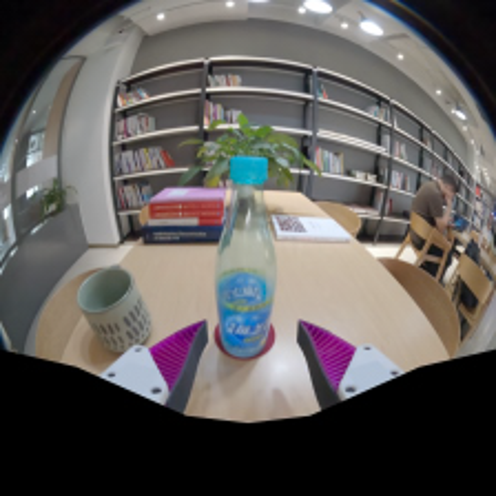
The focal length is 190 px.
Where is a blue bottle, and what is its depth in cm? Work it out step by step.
Position in the image: (244, 273)
Edge pixels: (218, 257), (273, 257)
Apparent size = 273 - 218 = 55 px
Actual size ≈ 4.9 cm
Depth = focal length × actual size / apparent size = 190 × 4.9 / 55 = 16.9 cm
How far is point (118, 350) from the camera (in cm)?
18.9
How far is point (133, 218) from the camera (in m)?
2.23
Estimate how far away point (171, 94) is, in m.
1.30
